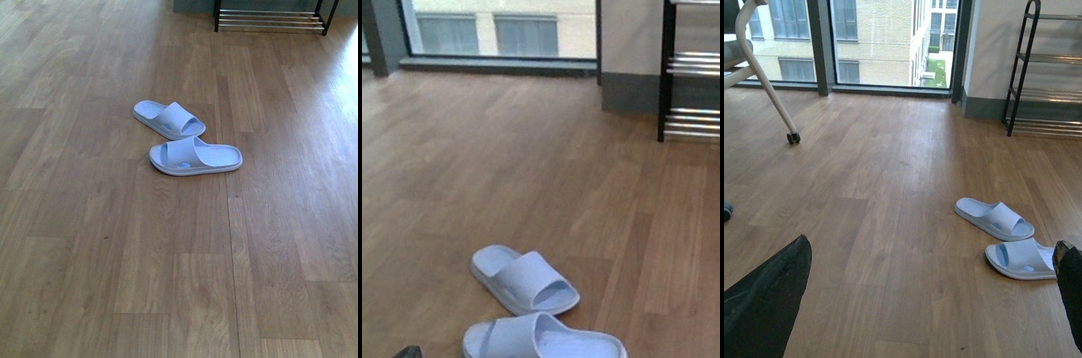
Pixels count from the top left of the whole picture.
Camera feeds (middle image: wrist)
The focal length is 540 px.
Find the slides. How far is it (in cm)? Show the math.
Position in the image: (524, 279)
Endpoints: (500, 303), (545, 258)
Apparent size = √((545 − 500)² + (303 − 258)²) = 64 px
True size ≈ 10.7 cm
Depth = focal length × true size / apparent size = 540 × 10.7 / 64 = 90.3 cm
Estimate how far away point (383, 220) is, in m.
1.14
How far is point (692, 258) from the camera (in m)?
1.00
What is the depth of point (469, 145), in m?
1.48
